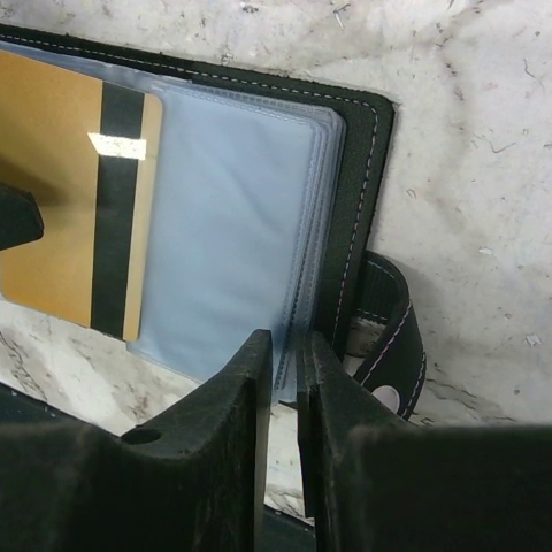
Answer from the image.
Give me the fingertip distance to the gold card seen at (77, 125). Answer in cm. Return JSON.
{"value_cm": 9.0}

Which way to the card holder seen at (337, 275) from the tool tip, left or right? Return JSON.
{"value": "right"}

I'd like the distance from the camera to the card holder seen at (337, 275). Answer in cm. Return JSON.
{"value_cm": 14.4}

